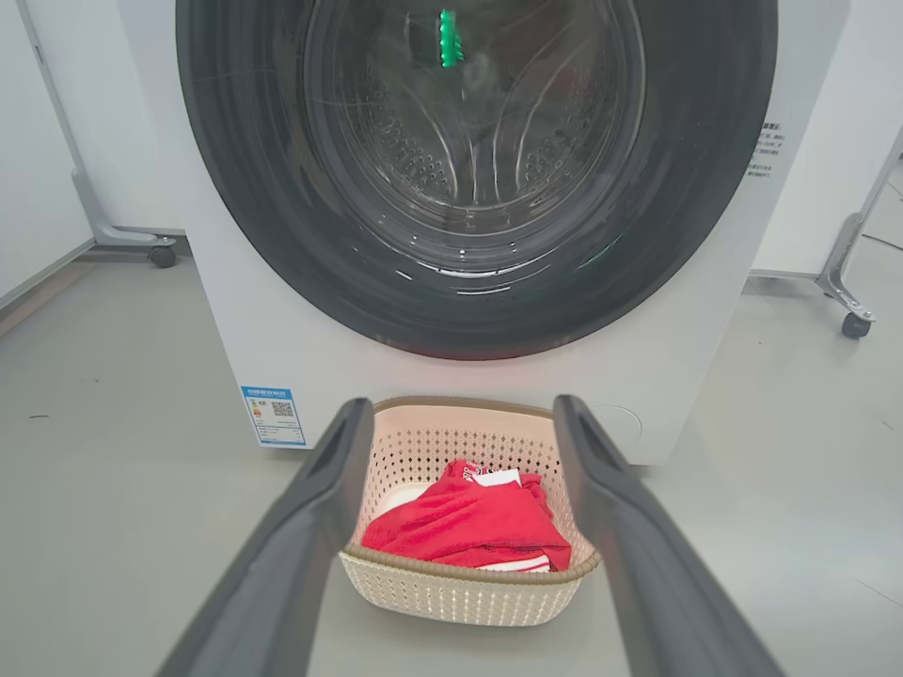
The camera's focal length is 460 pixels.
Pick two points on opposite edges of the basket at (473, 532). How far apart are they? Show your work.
Real size ~ 23.6 cm
Endpoints: (459, 623), (494, 403)
Size in pixels = sqrt((494 - 459)**2 + (623 - 403)**2) = 223 px
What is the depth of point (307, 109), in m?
0.405
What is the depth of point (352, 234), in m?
0.455
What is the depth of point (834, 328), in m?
1.021
